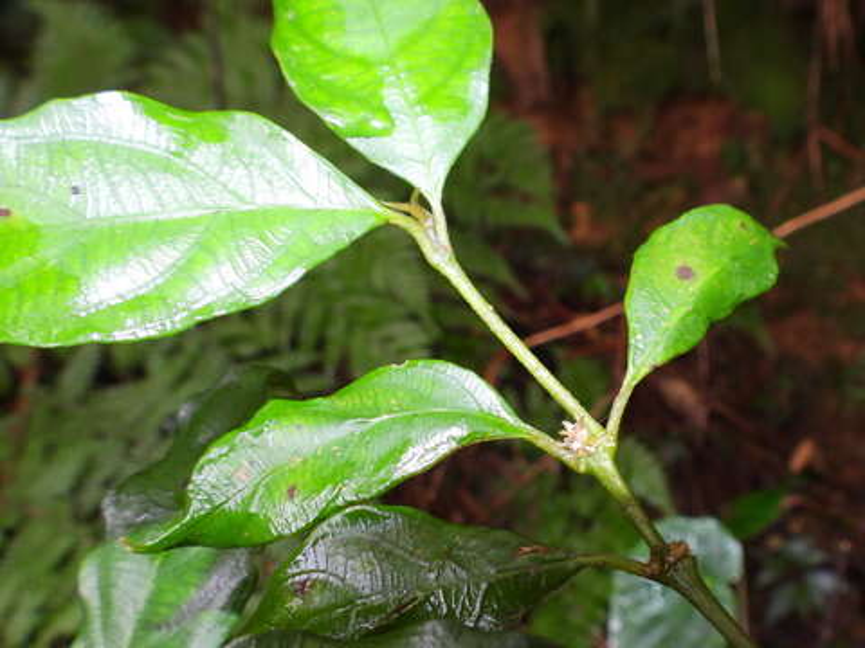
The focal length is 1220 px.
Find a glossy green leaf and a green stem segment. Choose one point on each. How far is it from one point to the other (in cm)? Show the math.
Glossy green leaf: at (332, 454), depth ≈ 20.9 cm
Green stem segment: at (489, 314), depth ≈ 21.9 cm
Gap across the image ≈ 3.6 cm
Depth gap = 21.9 - 20.9 = 1.0 cm
Straight-line distance = √(gap across the image² + depth gap²) = √(3.6² + 1.0²) = 3.7 cm
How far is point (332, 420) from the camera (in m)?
0.211
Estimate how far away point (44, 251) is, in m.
0.205
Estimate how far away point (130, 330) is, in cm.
20.4
